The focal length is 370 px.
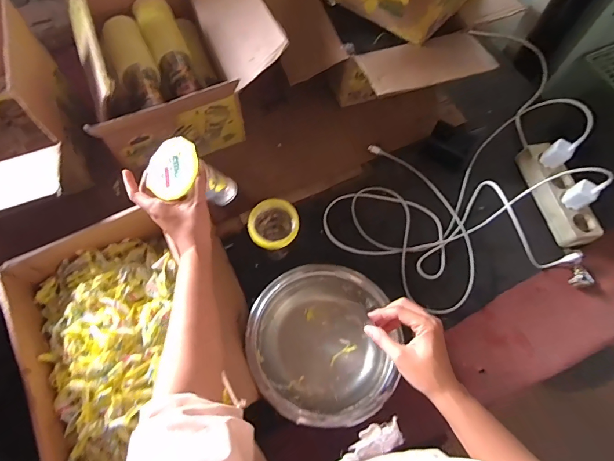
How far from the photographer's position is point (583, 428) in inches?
37.90

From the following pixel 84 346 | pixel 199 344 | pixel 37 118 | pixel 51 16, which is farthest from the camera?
pixel 51 16

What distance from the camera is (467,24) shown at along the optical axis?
2.416ft

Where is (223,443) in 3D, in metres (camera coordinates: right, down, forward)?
(-0.067, 0.169, 0.290)

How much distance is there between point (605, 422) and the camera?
3.086 feet

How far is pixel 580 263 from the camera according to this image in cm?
68.9

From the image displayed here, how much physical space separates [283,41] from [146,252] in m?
0.41

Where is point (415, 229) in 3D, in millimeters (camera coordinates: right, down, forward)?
(198, -1, 703)

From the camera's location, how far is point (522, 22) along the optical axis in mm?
905

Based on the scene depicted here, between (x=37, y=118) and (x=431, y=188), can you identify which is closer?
(x=37, y=118)

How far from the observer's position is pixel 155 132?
2.071ft

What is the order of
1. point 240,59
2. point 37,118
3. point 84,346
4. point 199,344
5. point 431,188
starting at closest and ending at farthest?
point 199,344 → point 84,346 → point 37,118 → point 240,59 → point 431,188

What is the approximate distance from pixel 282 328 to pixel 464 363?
29.6 cm

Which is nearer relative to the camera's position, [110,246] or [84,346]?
[84,346]

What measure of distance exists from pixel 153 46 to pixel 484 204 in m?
0.72

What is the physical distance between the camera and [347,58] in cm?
69.4

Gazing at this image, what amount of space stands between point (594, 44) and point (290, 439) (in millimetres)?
1090

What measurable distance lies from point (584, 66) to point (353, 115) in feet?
1.88

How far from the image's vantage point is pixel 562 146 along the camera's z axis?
696 millimetres

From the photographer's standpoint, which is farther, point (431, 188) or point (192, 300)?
point (431, 188)

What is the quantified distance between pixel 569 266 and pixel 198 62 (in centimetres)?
80.9

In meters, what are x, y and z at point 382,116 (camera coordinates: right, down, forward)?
(0.160, -0.244, 0.811)

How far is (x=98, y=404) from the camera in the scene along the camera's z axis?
1.494 ft
